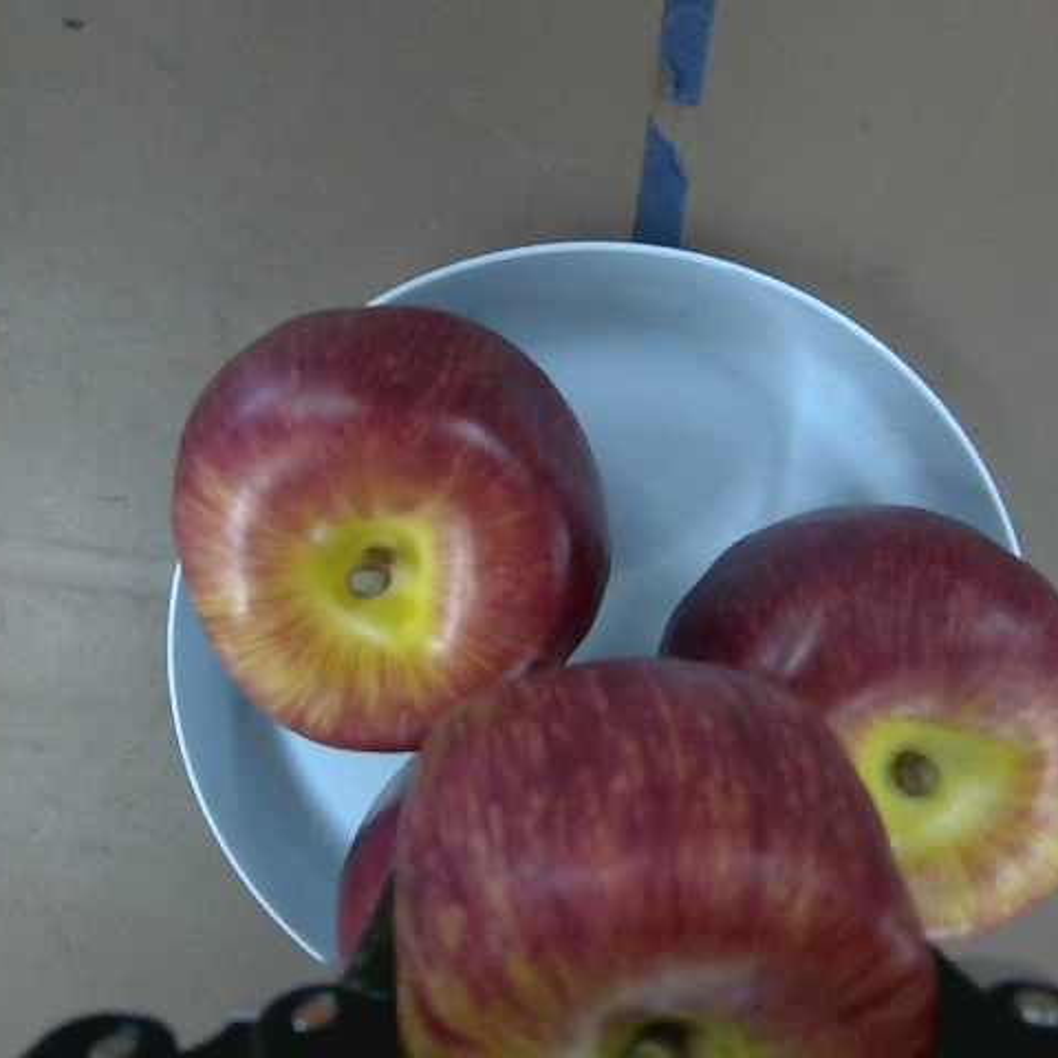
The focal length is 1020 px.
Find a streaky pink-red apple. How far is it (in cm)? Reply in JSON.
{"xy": [389, 505], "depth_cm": 15.7}
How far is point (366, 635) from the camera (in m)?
0.162
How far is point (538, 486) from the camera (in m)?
0.160
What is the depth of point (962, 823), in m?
0.165
